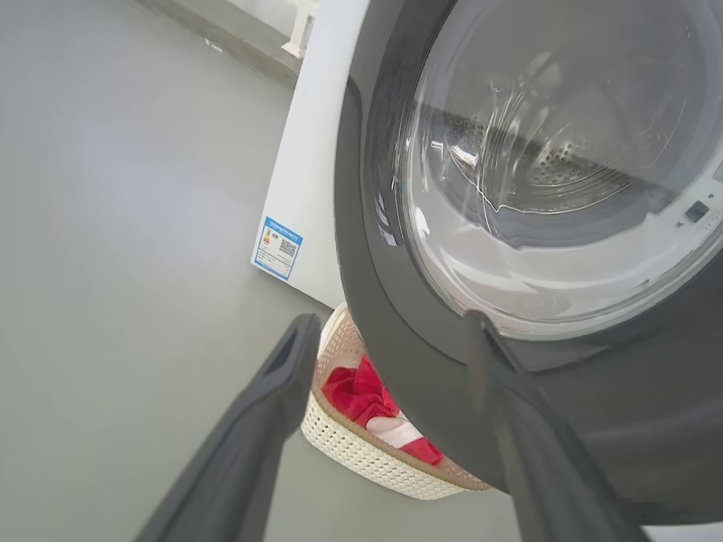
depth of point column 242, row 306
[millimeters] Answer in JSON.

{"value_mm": 612}

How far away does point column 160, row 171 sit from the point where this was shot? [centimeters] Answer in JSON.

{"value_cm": 71.5}

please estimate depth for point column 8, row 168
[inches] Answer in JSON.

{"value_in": 22.8}

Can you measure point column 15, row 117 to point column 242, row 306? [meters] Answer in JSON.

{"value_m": 0.503}

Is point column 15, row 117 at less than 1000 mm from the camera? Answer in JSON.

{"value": true}

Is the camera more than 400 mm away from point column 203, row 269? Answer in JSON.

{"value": true}

